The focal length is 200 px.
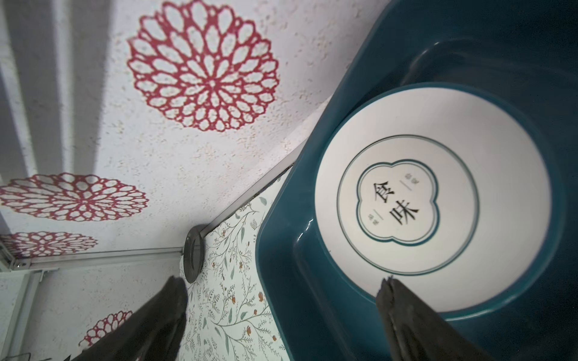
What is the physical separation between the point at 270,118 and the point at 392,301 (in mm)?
288

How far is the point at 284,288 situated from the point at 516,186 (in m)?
0.24

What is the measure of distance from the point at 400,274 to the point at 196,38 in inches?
11.16

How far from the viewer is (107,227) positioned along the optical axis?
0.52m

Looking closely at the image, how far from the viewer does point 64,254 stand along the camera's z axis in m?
0.60

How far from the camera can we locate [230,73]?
0.25 m

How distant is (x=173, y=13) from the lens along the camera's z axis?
18.6 cm

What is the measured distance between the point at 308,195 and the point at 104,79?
0.27 m

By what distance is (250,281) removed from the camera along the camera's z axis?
0.41m

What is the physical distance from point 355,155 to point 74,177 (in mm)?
449

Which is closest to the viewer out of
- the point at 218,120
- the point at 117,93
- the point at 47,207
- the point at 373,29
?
the point at 373,29

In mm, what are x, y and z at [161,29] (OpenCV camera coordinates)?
(-121, -132, 195)

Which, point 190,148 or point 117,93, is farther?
point 190,148

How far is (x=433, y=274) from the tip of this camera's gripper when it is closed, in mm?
124

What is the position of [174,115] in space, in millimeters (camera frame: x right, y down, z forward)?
(-158, -79, 282)

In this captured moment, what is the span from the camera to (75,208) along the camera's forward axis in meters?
0.42

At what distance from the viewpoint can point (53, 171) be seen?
315 millimetres

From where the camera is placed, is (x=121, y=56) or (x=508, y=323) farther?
(x=121, y=56)

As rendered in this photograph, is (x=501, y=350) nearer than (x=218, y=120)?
Yes

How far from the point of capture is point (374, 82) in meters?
0.21

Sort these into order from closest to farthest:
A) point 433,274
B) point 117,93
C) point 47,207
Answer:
1. point 433,274
2. point 117,93
3. point 47,207

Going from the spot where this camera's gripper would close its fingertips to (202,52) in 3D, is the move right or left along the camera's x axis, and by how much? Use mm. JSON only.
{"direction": "left", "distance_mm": 92}

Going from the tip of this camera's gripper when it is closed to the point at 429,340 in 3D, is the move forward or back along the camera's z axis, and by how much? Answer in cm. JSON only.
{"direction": "back", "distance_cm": 2.8}

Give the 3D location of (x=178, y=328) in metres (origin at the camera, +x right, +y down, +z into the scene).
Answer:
(-0.047, 0.062, 0.088)

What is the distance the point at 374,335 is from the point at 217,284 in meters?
0.41

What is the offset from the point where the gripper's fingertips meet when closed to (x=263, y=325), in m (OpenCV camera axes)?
(-0.042, 0.203, 0.269)

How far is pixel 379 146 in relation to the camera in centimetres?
19.8
